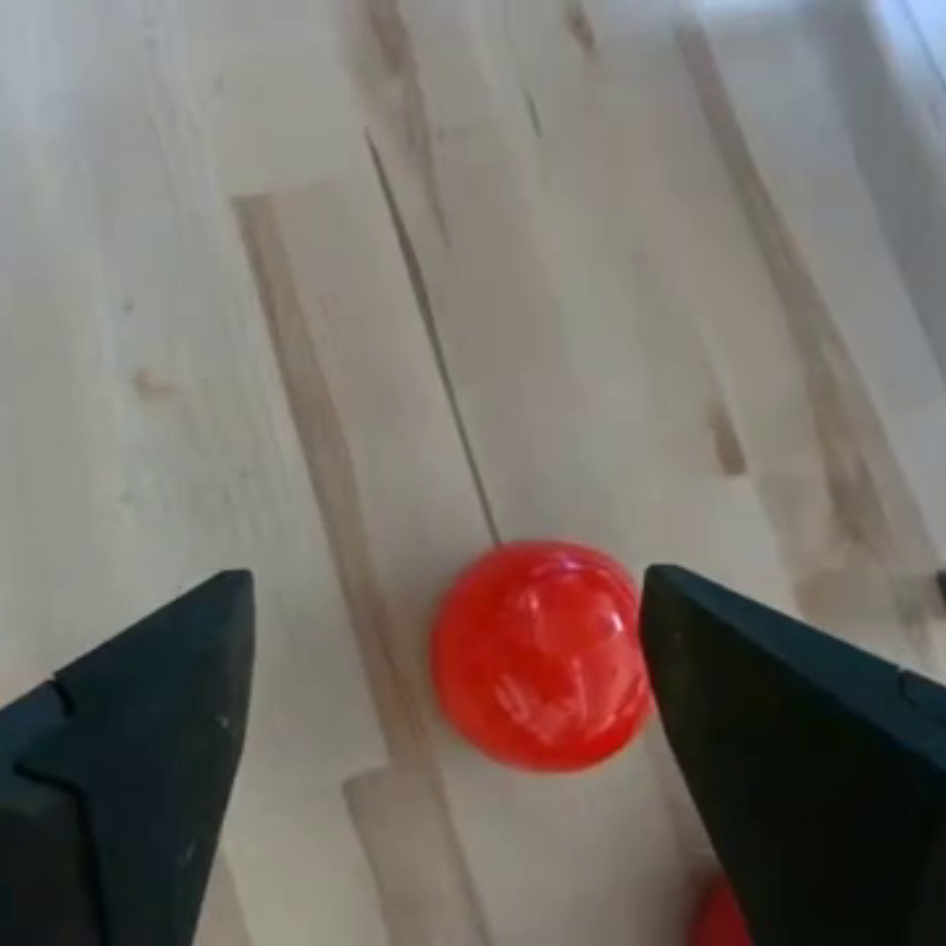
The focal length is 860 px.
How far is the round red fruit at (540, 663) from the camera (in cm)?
19.2
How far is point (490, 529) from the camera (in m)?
0.232
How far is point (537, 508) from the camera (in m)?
0.238
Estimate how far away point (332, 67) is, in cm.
25.1
